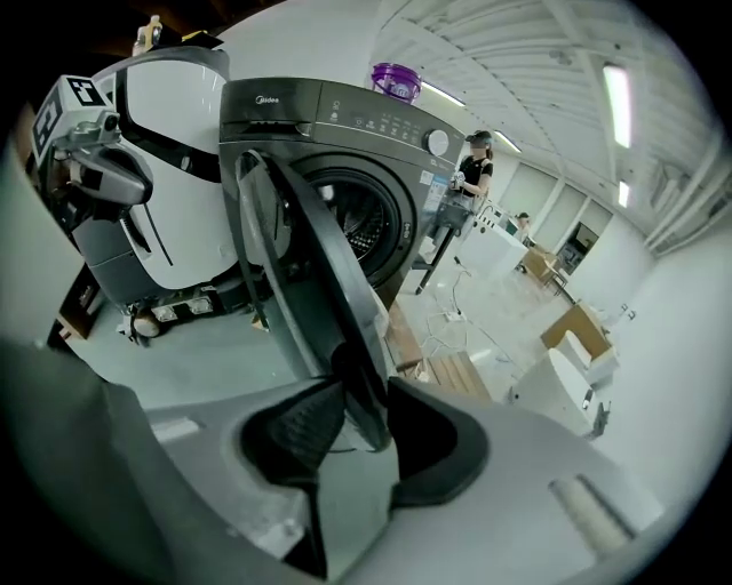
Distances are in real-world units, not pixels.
As the crow flies, point <326, 399> to point <438, 337> is 4.4ft.
When point <501, 274> and point <501, 355> are compared by distance to the camera, the closer is point <501, 355>.
The distance between the lens and point <446, 269> is 6.8ft.
